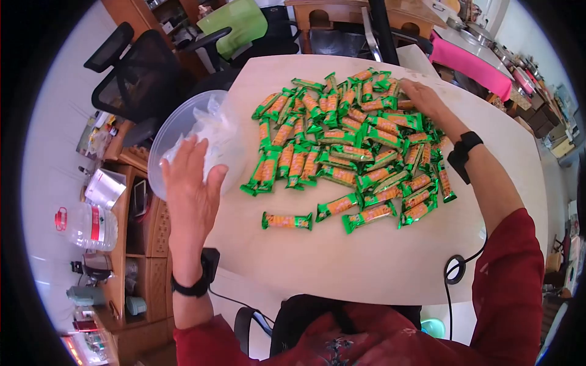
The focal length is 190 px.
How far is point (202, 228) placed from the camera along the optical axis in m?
0.20

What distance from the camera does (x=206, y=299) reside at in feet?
0.81

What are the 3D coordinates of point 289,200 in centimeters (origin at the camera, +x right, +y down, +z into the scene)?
(-3.1, 1.1, 33.3)

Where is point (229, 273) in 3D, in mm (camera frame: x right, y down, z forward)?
(-165, 171, 349)

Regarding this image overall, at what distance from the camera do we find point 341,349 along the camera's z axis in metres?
0.22

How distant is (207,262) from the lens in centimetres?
25.5

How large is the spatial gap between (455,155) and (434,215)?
0.12 metres

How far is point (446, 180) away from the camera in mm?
293

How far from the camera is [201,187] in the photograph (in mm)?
204

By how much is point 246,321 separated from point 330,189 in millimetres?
408

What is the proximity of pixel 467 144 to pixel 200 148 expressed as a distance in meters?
0.39

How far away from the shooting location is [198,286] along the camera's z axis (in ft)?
0.72

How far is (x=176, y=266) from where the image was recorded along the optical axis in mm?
196

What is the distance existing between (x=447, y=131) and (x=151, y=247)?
1398mm

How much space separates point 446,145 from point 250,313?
63.7cm

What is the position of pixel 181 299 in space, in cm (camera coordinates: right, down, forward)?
(-19.3, 16.3, 20.4)

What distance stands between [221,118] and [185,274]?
0.30 meters

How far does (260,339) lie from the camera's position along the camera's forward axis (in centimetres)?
83.0
